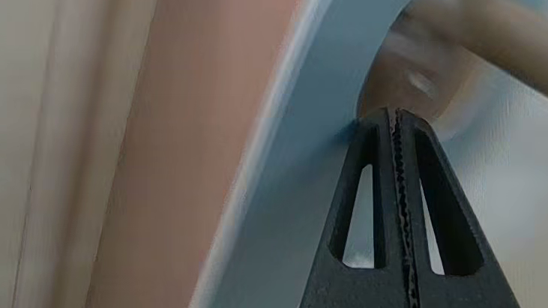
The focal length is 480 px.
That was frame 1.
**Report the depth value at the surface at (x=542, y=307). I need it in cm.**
Roughly 16.4 centimeters

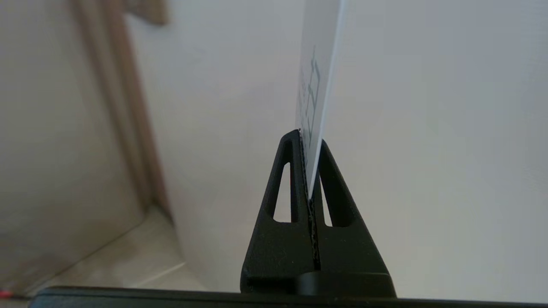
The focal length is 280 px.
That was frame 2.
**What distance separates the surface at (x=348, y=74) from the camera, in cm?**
Roughly 24.2 centimeters

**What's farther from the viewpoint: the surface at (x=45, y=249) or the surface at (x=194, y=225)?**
The surface at (x=45, y=249)

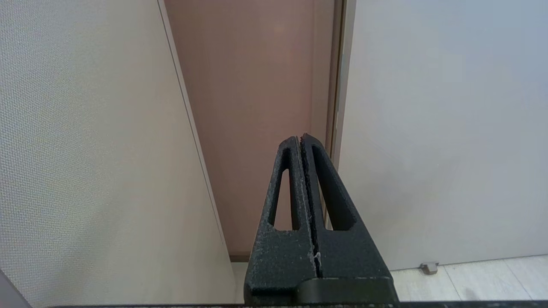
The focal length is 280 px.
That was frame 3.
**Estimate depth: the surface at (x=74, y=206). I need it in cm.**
Roughly 23.6 centimeters

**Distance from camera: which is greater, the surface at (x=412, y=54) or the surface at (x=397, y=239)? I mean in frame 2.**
The surface at (x=397, y=239)

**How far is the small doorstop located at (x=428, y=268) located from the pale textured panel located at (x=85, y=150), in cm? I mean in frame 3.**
Roughly 93.9 centimeters

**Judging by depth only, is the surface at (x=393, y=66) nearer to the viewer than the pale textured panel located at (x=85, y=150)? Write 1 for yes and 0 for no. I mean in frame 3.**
0

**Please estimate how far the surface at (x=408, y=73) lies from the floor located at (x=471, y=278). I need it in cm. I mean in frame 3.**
Roughly 70.8 centimeters

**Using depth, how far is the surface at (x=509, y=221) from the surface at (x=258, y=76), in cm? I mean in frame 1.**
Roughly 28.4 centimeters

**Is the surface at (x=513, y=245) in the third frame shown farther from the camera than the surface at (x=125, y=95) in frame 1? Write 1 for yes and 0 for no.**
1

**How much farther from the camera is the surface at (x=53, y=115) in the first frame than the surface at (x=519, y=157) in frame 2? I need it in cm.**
36.1 centimeters

